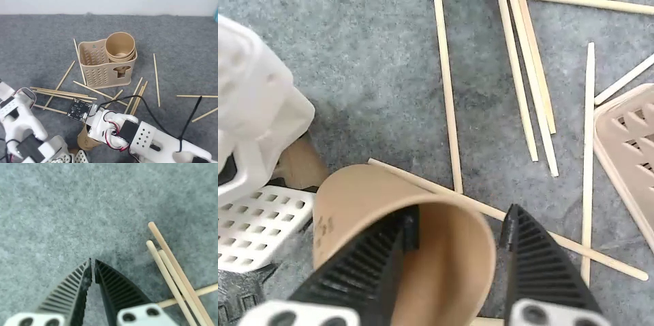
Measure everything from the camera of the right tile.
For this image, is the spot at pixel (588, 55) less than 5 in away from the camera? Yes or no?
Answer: No
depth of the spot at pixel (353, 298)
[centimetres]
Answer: 8.1
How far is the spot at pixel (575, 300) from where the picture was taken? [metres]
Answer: 0.083
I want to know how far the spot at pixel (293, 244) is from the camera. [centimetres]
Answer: 18.9
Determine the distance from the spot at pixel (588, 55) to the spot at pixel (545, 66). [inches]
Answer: 1.4
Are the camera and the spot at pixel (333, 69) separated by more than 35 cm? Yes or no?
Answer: No
